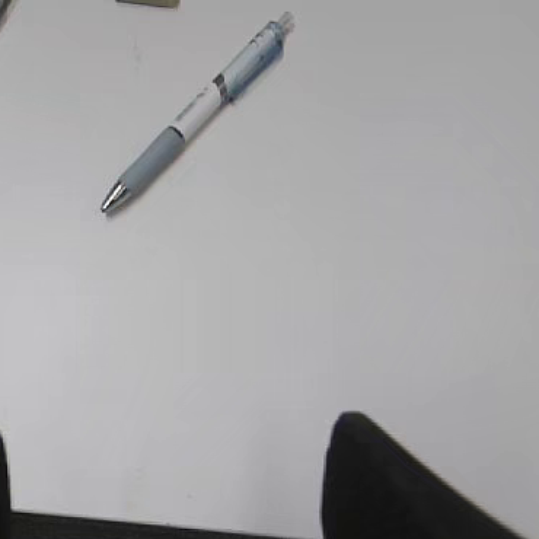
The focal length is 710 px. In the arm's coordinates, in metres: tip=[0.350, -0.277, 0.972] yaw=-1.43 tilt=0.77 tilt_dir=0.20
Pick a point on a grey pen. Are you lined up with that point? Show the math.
Grey pen: pixel (265, 47)
Going straight down, the gripper lands at: (187, 534)
Offset right in the picture ≈ 0.046 m
Offset up in the picture ≈ 0.236 m
Picture right, in the arm's axes = (cos(yaw), sin(yaw)) = (cos(-1.43), sin(-1.43)) = (0.140, -0.990)
Picture up, in the arm's axes = (-sin(yaw), cos(yaw)) = (0.990, 0.140)
Move = offset right × picture right + offset up × picture up = 0.046 × (0.140, -0.990) + 0.236 × (0.990, 0.140) = (0.240, -0.012) m
Target = tip + move = (0.350, -0.277) + (0.240, -0.012) = (0.590, -0.289) m
Length of the move = √(0.240² + (-0.012)²) = 0.240 m
Lined up (within 0.02 m)? 0.240 ≥ 0.02, so no
